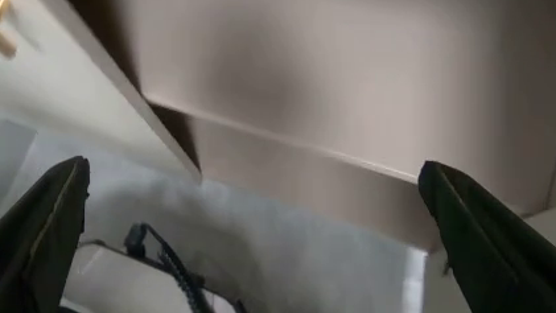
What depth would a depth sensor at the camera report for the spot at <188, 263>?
roughly 80.5 cm
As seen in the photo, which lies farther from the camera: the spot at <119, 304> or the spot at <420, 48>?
the spot at <119, 304>
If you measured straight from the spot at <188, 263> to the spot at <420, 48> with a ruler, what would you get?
roughly 56.6 cm
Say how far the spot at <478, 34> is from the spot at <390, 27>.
roughly 8.4 cm
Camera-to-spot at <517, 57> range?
roughly 44.3 cm
